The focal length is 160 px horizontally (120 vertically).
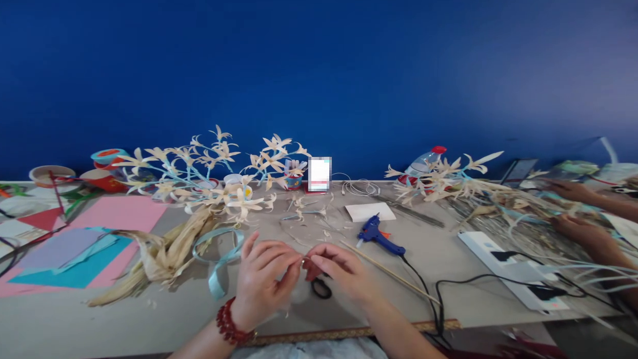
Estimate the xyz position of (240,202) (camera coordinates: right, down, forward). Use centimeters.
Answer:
(-11.7, 4.5, 22.6)

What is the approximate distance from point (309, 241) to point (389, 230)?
0.24 m

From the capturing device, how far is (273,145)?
34.1 cm

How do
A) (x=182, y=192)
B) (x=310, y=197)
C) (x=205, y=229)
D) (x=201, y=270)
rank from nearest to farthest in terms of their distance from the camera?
(x=182, y=192) → (x=201, y=270) → (x=205, y=229) → (x=310, y=197)

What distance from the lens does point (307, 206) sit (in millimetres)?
511

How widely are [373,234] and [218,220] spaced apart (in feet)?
1.40

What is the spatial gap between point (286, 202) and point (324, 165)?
20.2cm

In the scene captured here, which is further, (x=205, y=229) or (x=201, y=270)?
(x=205, y=229)

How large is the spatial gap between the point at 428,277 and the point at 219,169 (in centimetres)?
64.3

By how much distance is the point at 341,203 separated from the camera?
0.54 m

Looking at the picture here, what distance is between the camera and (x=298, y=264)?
23.5cm

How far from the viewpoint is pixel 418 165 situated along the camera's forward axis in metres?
0.59

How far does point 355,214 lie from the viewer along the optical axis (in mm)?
506

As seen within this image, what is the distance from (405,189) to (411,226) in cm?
14.9

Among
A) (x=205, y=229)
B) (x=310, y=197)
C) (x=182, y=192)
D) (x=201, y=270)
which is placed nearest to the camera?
(x=182, y=192)

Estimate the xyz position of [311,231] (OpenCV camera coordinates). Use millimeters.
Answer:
(-23, 189, 444)

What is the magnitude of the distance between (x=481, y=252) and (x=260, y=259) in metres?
0.55

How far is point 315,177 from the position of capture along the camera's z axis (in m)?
0.53

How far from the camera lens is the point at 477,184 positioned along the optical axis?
0.41 meters

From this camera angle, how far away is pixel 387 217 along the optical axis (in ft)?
1.71

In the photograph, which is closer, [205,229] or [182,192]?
[182,192]

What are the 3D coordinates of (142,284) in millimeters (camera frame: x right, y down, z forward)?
(-353, 279, 282)
